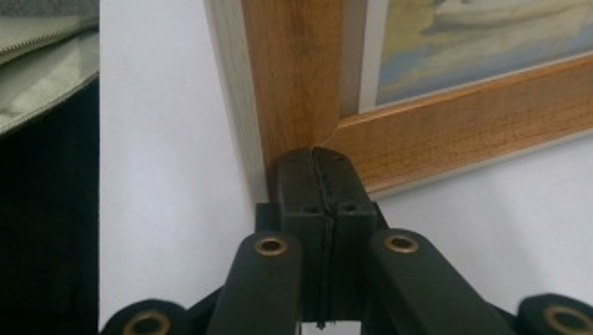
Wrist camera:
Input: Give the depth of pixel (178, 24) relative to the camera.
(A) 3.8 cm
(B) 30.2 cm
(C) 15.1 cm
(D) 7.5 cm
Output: C
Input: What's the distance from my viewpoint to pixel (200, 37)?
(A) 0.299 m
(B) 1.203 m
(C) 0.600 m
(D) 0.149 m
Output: D
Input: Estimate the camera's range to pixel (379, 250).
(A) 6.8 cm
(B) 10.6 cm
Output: A
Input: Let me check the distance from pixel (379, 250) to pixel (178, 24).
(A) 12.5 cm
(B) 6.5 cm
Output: A
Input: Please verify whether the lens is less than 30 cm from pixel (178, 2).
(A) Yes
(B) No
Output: A
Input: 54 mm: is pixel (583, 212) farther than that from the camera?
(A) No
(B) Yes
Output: B
